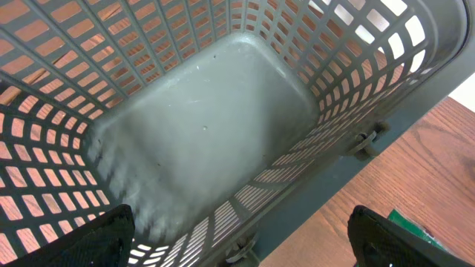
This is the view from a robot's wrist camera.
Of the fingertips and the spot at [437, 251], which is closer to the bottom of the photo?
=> The spot at [437, 251].
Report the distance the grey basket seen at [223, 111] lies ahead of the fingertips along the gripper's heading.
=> 31.3 centimeters.
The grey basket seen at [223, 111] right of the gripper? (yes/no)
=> No.
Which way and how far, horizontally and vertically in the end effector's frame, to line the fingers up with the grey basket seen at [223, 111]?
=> Left by 2.6 centimeters / down by 7.4 centimeters.
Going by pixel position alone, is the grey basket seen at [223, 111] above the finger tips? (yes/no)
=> Yes.
